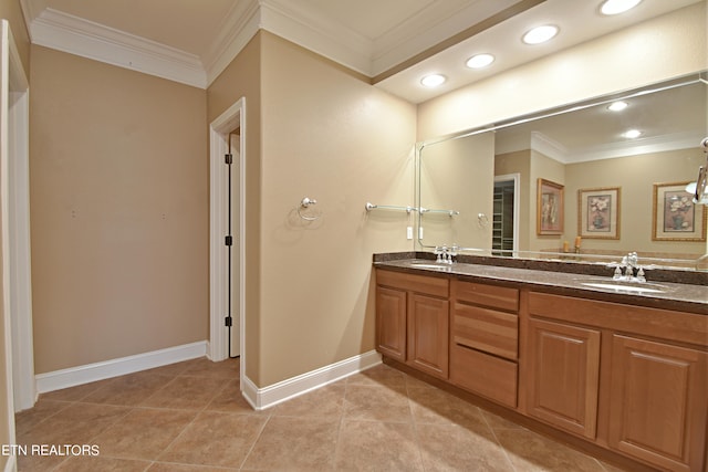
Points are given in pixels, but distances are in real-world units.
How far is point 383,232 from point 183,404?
1.98 meters

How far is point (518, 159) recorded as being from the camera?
91.3 inches

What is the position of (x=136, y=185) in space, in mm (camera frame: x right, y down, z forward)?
(-1840, -431, 2488)

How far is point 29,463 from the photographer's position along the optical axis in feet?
4.84

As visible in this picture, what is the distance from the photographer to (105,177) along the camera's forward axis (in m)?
2.36

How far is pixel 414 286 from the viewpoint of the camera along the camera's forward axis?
2316 mm

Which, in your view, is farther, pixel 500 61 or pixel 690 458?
pixel 500 61

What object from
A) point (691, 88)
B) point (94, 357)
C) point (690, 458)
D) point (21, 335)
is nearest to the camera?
point (690, 458)

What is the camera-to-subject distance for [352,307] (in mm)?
2471

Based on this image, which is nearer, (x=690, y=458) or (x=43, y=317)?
(x=690, y=458)

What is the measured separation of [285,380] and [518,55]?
2.85 metres

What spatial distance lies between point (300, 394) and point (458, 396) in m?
1.15

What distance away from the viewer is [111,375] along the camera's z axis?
2.37 metres

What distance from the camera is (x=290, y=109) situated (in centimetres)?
206

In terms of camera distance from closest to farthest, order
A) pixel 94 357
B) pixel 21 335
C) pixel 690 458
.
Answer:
pixel 690 458, pixel 21 335, pixel 94 357

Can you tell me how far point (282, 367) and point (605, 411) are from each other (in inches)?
72.3

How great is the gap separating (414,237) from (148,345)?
2.60 m

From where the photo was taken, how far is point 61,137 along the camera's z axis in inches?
86.0

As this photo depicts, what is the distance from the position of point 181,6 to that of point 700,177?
11.0ft

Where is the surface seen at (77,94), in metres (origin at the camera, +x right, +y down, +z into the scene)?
(-2.11, -1.08, 2.24)

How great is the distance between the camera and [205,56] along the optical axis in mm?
2613

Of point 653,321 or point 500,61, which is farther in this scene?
point 500,61

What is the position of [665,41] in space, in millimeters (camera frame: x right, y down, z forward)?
(1784, -1116, 1685)
